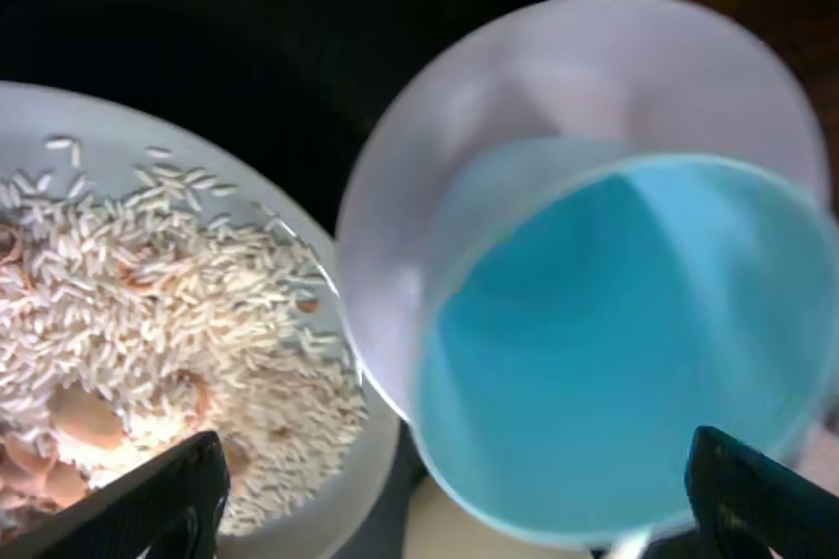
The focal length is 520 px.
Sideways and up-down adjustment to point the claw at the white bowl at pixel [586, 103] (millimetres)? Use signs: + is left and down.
(-33, -54)
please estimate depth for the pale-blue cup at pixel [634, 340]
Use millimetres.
127
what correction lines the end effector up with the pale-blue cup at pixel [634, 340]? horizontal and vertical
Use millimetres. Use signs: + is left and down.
(-44, -2)
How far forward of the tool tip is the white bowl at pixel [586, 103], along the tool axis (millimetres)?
66
